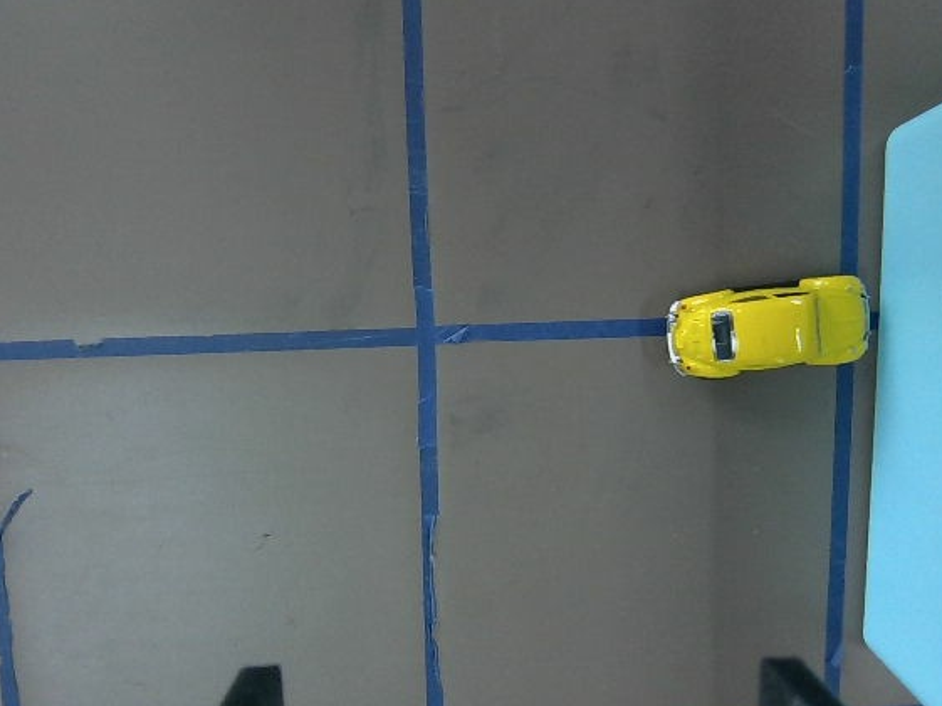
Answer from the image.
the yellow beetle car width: 4.2cm.
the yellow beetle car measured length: 10.3cm.
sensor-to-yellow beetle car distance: 40.5cm.
